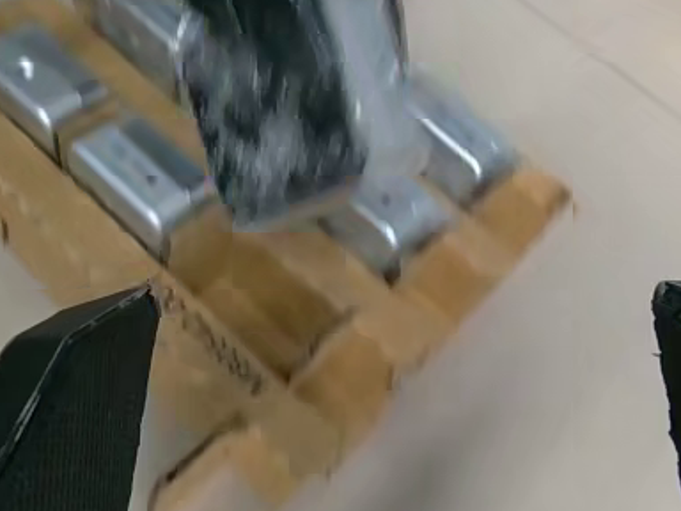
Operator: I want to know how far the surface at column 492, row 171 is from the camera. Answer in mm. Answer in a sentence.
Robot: I'd estimate 238 mm.
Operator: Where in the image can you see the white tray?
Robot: No white tray in view, so I can't say.
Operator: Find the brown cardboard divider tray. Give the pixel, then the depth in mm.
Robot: column 309, row 385, 196 mm
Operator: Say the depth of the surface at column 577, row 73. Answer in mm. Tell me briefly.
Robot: Depth: 378 mm.
